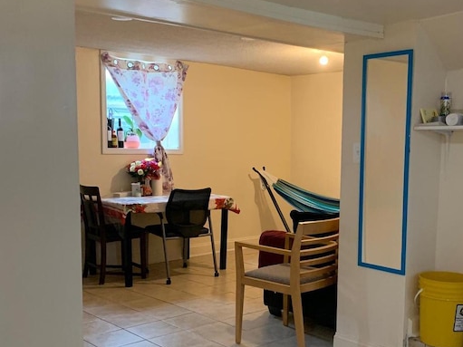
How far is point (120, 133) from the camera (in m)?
5.516
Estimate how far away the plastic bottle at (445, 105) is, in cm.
307.8
